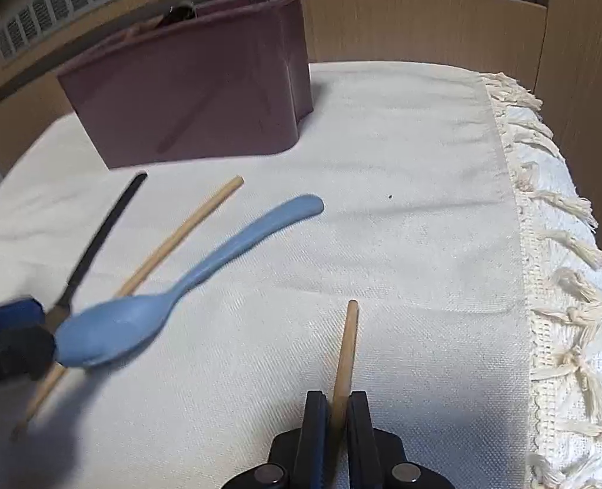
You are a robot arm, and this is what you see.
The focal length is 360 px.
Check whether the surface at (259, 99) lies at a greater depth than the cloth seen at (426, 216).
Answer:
Yep
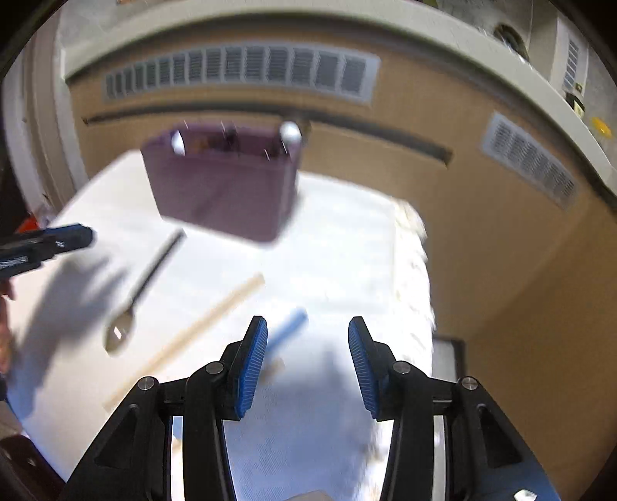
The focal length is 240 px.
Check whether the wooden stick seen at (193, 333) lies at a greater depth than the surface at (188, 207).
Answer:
Nope
